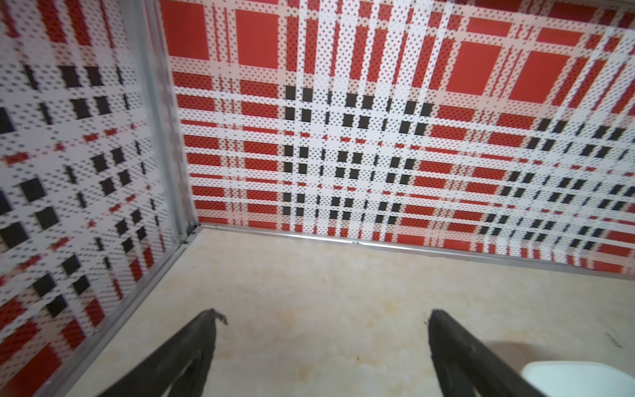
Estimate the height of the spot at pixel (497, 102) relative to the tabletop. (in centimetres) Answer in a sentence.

It's 29 cm up.

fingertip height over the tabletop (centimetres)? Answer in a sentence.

The drop is 21 cm.

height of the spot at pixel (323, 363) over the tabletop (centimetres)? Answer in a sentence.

It's 0 cm up.

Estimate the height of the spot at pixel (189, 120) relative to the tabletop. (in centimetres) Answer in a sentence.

Its height is 22 cm.

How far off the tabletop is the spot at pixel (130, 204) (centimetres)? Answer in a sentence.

Its height is 11 cm.

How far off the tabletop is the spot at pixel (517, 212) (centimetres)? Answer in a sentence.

It's 9 cm up.

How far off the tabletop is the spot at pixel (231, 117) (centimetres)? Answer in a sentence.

It's 23 cm up.

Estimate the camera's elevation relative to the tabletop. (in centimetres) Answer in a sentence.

It's 30 cm up.

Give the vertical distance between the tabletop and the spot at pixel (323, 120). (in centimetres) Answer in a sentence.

Its height is 24 cm.

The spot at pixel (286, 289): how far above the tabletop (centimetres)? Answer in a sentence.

Its height is 0 cm.

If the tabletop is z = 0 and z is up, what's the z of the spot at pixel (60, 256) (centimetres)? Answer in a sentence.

Its height is 9 cm.

